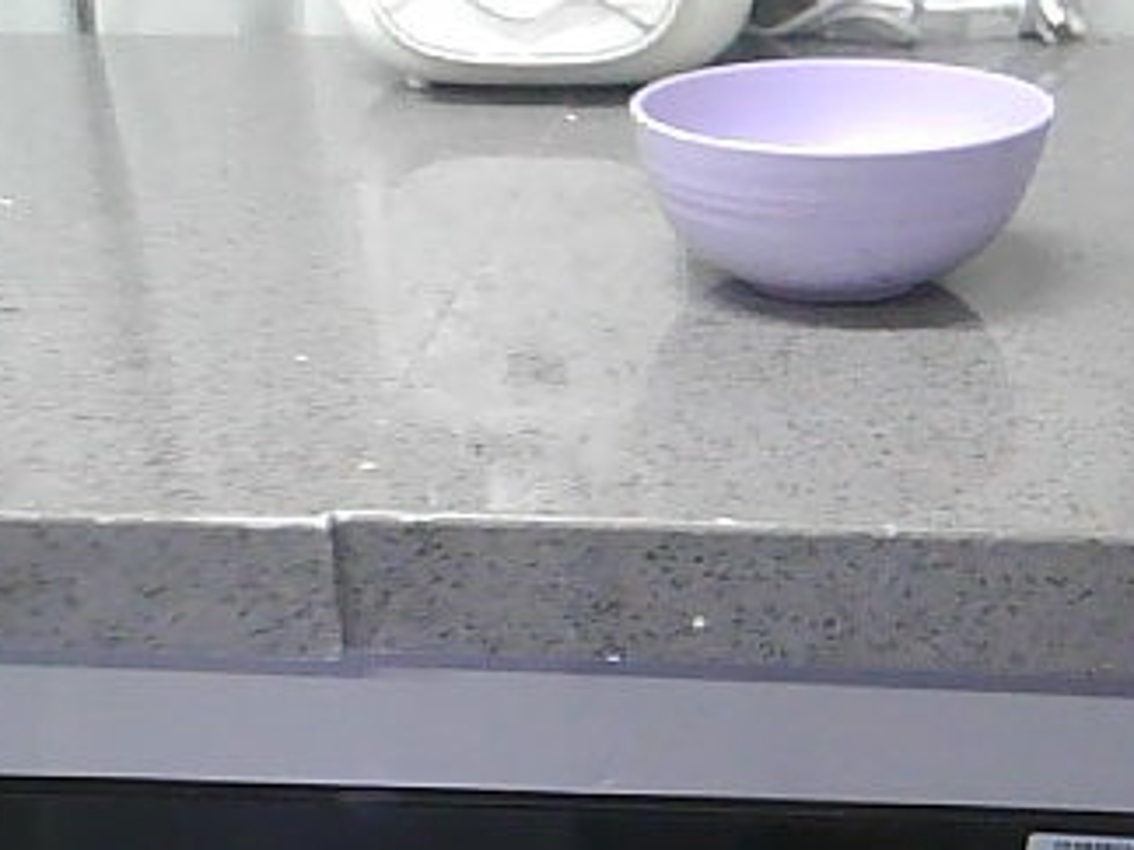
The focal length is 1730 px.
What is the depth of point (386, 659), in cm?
45.9
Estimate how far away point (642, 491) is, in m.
0.44
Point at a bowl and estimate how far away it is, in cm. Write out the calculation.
Position in the image: (817, 176)
Edge pixels: (652, 178), (1027, 178)
Apparent size = 1027 - 652 = 375 px
Real size ≈ 11.5 cm
Distance = focal length × real size / apparent size = 1730 × 11.5 / 375 = 53.1 cm
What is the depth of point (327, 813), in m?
0.49
